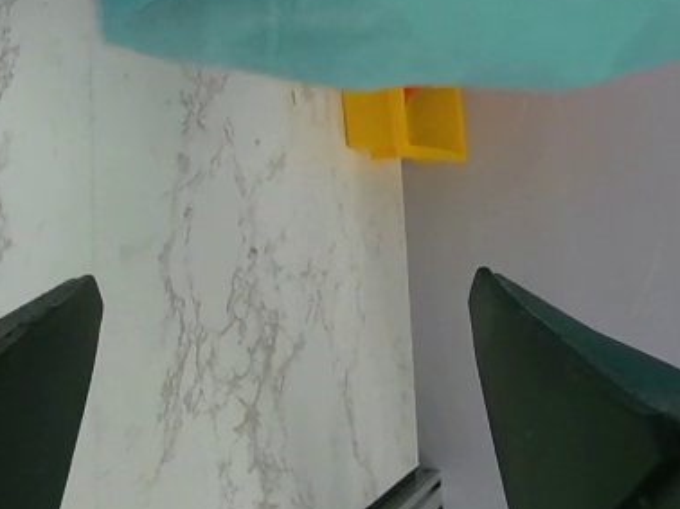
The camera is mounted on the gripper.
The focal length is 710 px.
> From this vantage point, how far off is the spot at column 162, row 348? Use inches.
15.6 in
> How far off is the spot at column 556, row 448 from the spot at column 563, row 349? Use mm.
15 mm
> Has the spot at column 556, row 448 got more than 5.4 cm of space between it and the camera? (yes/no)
yes
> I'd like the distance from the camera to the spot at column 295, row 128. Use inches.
22.6 in
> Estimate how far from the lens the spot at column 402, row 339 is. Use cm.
78.5 cm
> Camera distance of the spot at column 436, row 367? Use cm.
87.8 cm
